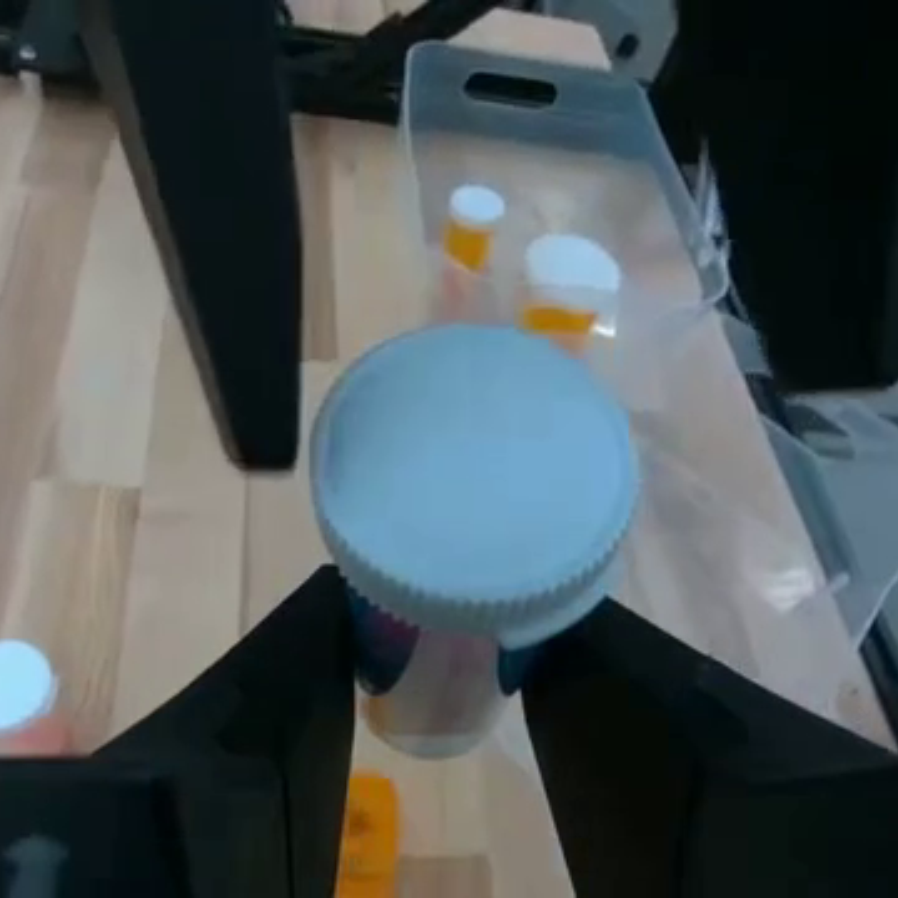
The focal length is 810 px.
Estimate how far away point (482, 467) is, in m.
0.06
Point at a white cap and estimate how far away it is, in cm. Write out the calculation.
Location: (475, 465)
Edge pixels: (315, 423), (623, 532)
Span in the image = √((623 − 315)² + (532 − 423)²) = 327 px
Actual span ≈ 2.5 cm
Depth = focal length × actual span / span in the image = 810 × 2.5 / 327 = 6.2 cm
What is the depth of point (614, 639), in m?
0.08
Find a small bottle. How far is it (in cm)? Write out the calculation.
Location: (574, 273)
Edge pixels: (527, 290), (614, 297)
Span in the image = √((614 − 527)² + (297 − 290)²) = 87 px
Actual span ≈ 4.0 cm
Depth = focal length × actual span / span in the image = 810 × 4.0 / 87 = 37.2 cm
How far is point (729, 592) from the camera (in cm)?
36.8
